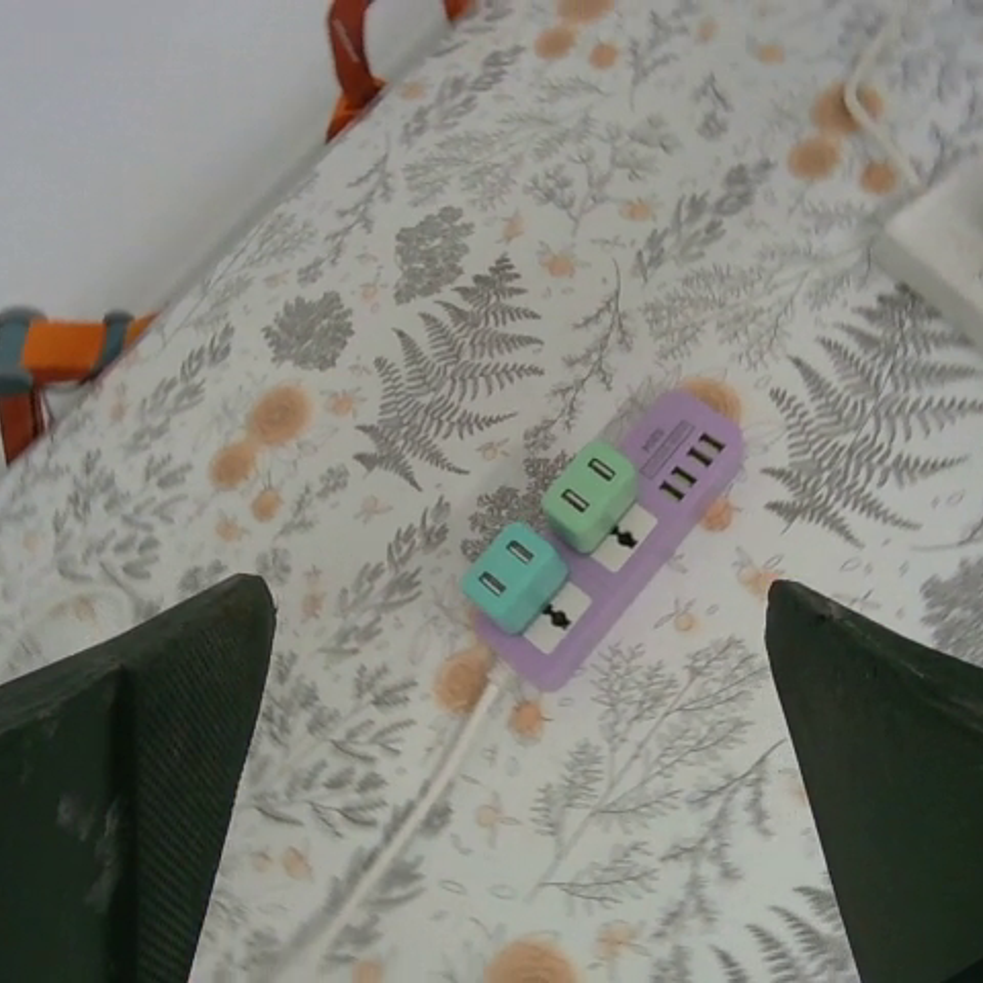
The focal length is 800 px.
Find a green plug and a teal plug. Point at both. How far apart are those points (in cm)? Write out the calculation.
Green plug: pixel (592, 494), depth ≈ 34.5 cm
Teal plug: pixel (517, 576), depth ≈ 34.0 cm
Difference in the image plane ≈ 4.8 cm
Depth difference = 34.5 - 34.0 = 0.5 cm
Distance = sqrt(difference in the image plane^2 + depth difference^2) = sqrt(4.8^2 + 0.5^2) = 4.8 cm
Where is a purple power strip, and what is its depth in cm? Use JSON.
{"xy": [656, 517], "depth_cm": 38.4}
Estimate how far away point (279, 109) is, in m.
0.553
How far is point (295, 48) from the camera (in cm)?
53.5
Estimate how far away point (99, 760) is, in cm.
8.9
